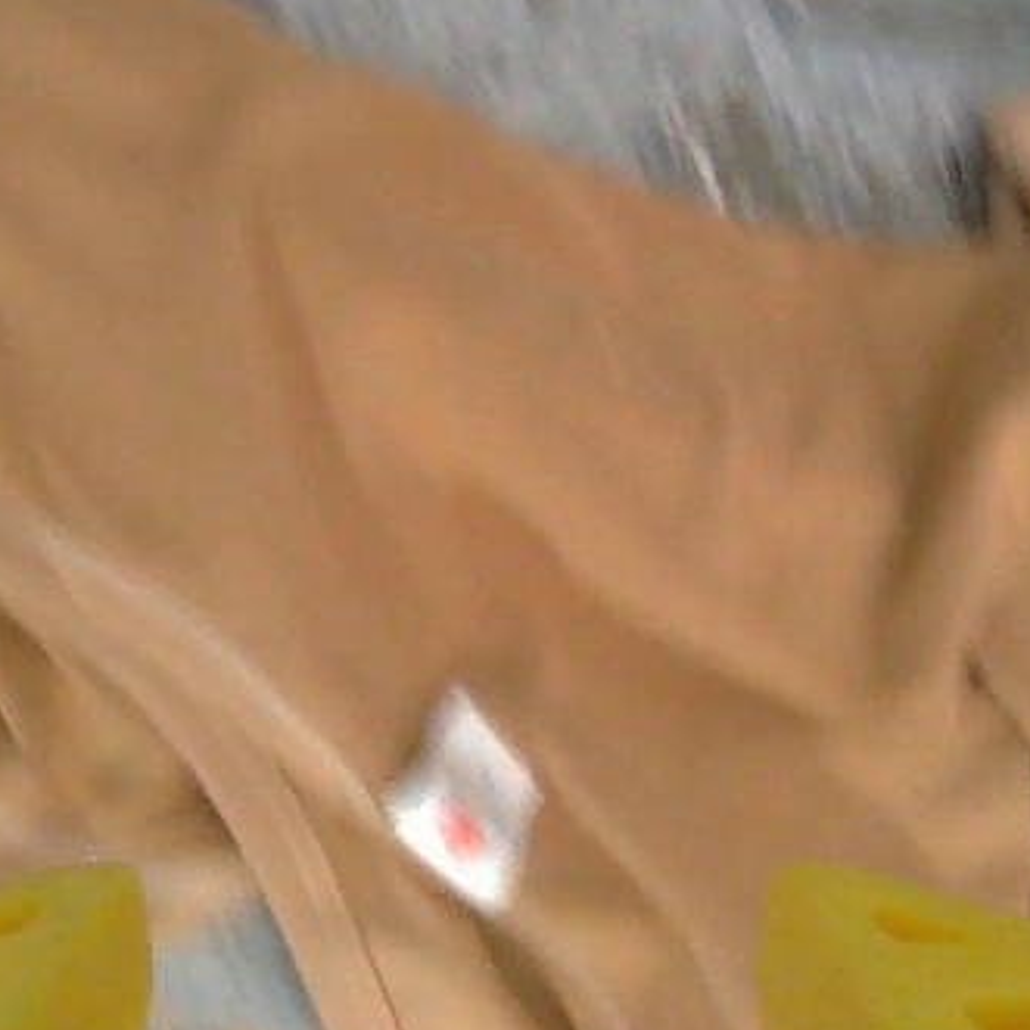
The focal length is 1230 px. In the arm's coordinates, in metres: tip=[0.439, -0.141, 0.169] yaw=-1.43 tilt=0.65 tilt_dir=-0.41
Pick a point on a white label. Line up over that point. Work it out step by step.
White label: pixel (458, 798)
Going straight down, the gripper lands at: (172, 732)
Offset right in the picture ≈ 0.051 m
Offset up in the picture ≈ -0.013 m
Picture right, in the arm's axes = (cos(yaw), sin(yaw)) = (cos(-1.43), sin(-1.43)) = (0.140, -0.990)
Picture up, in the arm's axes = (-sin(yaw), cos(yaw)) = (0.990, 0.140)
Move = offset right * picture right + offset up * picture up = 0.051 * (0.140, -0.990) + (-0.013) * (0.990, 0.140) = (-0.006, -0.052) m
Target = tip + move = (0.439, -0.141) + (-0.006, -0.052) = (0.433, -0.193) m
Distance to move = sqrt((-0.006)^2 + (-0.052)^2) = 0.052 m
Already lined up (within 0.02 m)? 0.052 >= 0.02, so no
